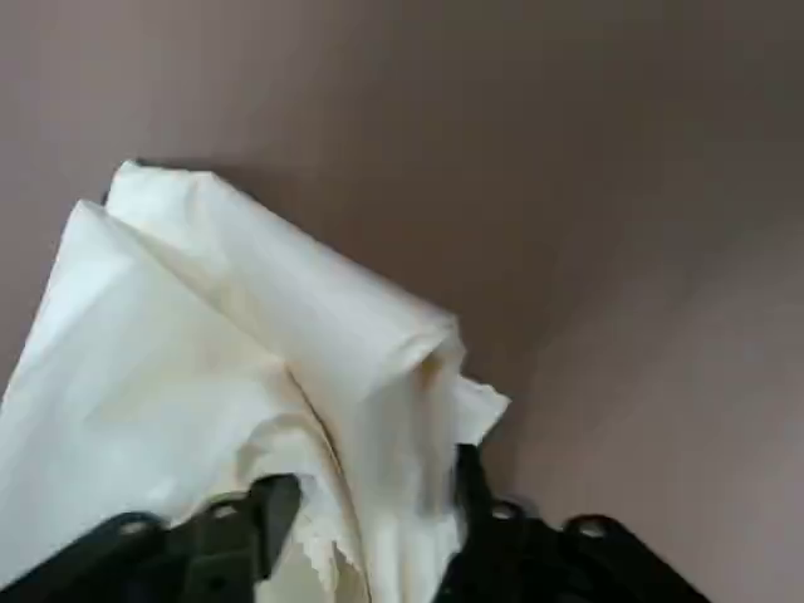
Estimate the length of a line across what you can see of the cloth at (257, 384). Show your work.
True size ≈ 18.0 cm
Edge pixels: (15, 370), (505, 399)
Size in pixels = √((505 - 15)² + (399 - 370)²) = 491 px
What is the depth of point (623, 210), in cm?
19.2
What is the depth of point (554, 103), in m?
0.18
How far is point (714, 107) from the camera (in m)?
0.18
